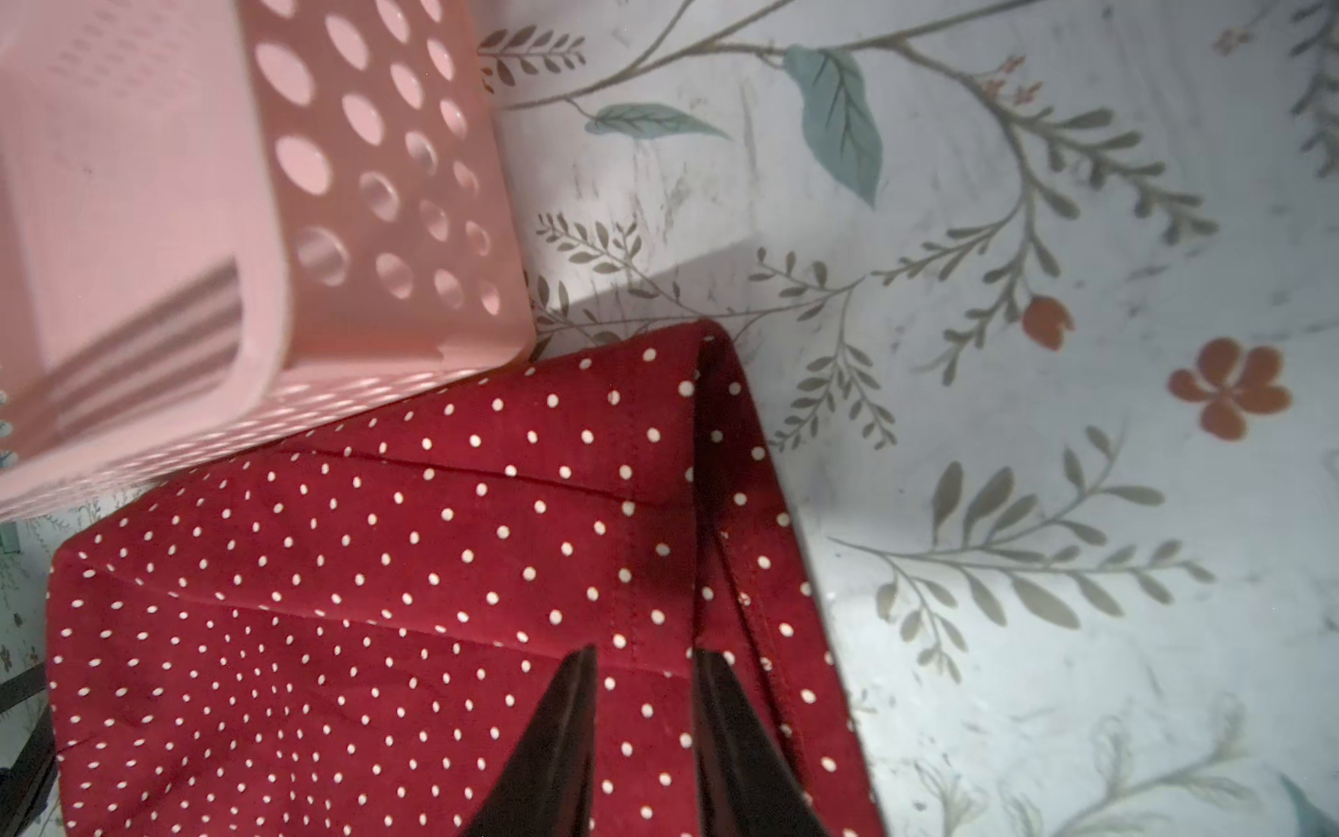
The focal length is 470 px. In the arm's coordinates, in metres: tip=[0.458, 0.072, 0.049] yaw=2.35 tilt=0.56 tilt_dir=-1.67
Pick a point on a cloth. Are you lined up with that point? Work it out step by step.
Cloth: pixel (490, 486)
Going straight down, the gripper lands at: (697, 614)
Offset right in the image ≈ -0.060 m
Offset up in the image ≈ 0.029 m
Image right, in the arm's axes = (cos(yaw), sin(yaw)) = (cos(2.35), sin(2.35)) = (-0.703, 0.711)
Image up, in the arm's axes = (-sin(yaw), cos(yaw)) = (-0.711, -0.703)
Move = offset right × image right + offset up × image up = -0.060 × (-0.703, 0.711) + 0.029 × (-0.711, -0.703) = (0.022, -0.063) m
New position = tip + move = (0.458, 0.072) + (0.022, -0.063) = (0.480, 0.009) m
Distance to move = √(0.022² + (-0.063)²) = 0.067 m
Lined up (within 0.02 m)? 0.067 ≥ 0.02, so no
